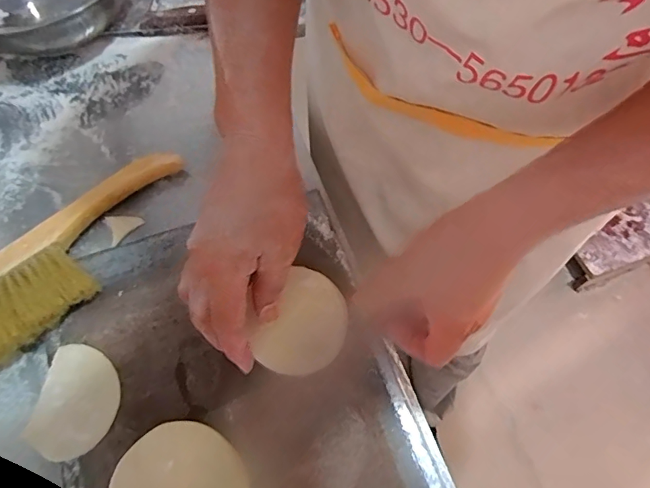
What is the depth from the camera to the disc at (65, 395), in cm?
36.6
